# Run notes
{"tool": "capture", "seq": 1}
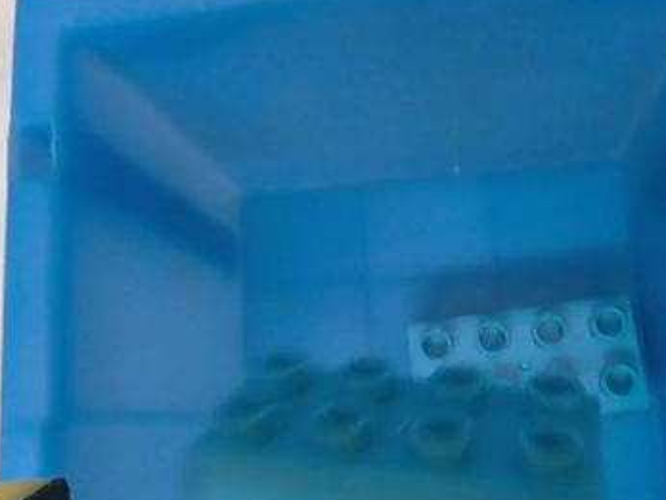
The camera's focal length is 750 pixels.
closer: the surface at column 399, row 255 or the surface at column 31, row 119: The surface at column 31, row 119
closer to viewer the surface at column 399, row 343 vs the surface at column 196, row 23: The surface at column 196, row 23
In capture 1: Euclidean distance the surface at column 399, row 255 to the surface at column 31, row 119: 12.4 cm
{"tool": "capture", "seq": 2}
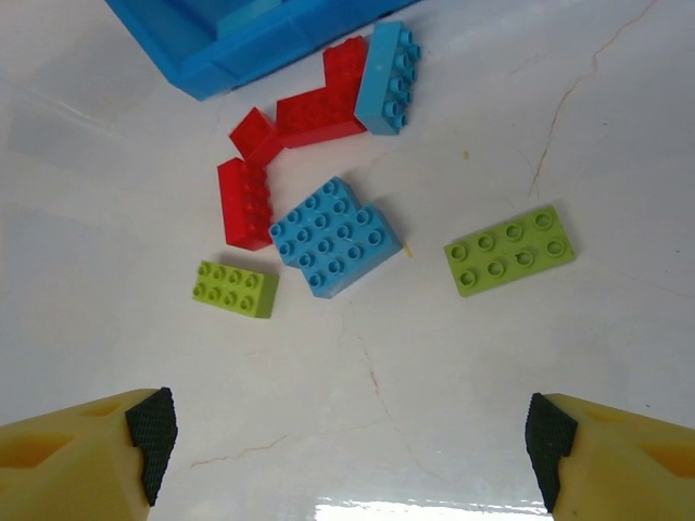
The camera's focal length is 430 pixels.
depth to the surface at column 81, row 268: 43.4 cm
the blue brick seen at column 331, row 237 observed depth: 27.8 cm
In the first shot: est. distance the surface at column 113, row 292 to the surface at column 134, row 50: 5.1 cm
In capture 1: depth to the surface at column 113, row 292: 16.3 cm
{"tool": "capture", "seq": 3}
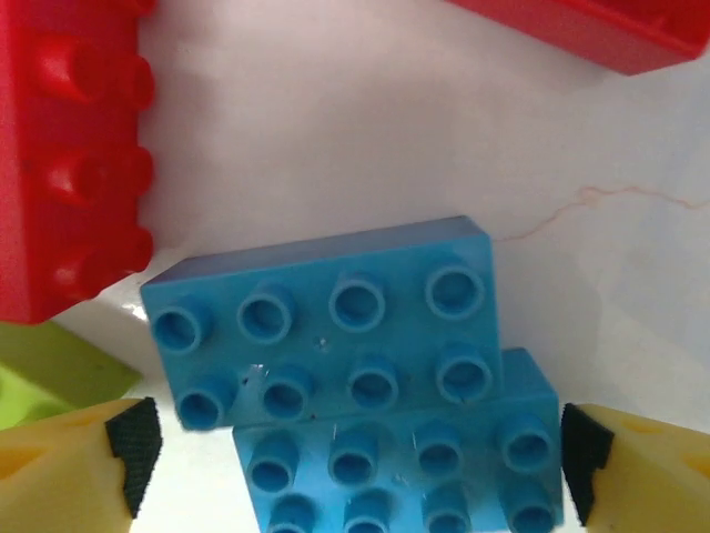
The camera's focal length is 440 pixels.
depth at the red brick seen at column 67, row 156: 6.6 cm
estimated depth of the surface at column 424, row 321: 7.6 cm
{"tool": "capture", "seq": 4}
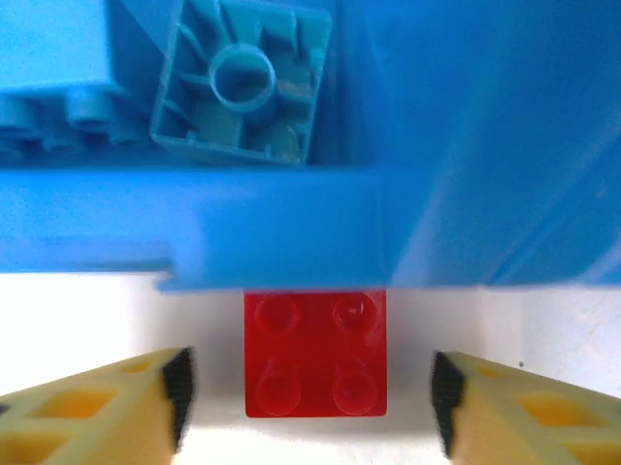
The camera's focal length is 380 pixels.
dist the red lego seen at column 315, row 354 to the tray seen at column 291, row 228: 4.2 cm
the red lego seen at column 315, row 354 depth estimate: 8.5 cm
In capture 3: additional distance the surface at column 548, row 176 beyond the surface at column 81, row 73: 2.5 cm
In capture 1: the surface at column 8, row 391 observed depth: 13.9 cm
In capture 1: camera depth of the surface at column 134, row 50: 16.0 cm
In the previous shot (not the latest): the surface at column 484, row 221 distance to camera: 9.1 cm
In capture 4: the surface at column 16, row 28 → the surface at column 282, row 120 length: 5.3 cm
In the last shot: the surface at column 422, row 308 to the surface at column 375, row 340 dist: 2.4 cm
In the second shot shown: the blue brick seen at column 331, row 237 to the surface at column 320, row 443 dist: 13.6 cm
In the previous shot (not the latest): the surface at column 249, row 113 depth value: 8.7 cm
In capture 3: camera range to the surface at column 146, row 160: 8.5 cm
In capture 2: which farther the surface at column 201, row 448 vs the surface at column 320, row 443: The surface at column 201, row 448
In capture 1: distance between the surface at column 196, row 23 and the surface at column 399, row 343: 12.2 cm
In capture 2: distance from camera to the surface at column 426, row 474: 24.6 cm
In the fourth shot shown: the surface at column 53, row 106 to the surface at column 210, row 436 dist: 8.8 cm
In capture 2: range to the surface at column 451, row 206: 26.4 cm
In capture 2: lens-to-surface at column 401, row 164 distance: 28.4 cm
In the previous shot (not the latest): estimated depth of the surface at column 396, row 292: 7.6 cm
